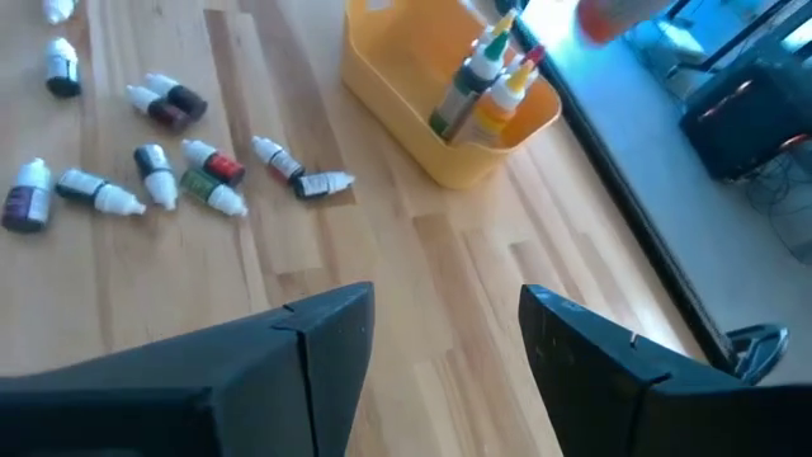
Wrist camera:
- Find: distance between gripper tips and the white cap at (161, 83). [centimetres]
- I estimate 31.9 centimetres.
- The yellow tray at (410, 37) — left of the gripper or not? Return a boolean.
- true
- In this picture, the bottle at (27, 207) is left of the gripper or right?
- I'm going with left.
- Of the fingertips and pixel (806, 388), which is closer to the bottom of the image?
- Pixel (806, 388) is closer to the bottom edge than the fingertips.
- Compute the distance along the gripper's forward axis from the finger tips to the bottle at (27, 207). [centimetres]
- 13.1 centimetres or so.
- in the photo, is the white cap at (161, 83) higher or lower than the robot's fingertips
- In the photo, the white cap at (161, 83) appears higher than the robot's fingertips.
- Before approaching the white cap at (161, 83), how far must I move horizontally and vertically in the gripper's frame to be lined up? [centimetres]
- The in-plane displacement from the gripper axis to the white cap at (161, 83) amounts to 20.6 centimetres left and 5.1 centimetres up.
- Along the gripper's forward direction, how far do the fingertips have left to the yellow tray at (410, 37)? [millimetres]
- Looks like 391 millimetres.
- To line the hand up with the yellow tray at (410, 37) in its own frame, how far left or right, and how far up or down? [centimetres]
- The gripper should go 1.5 centimetres left and 9.5 centimetres up.
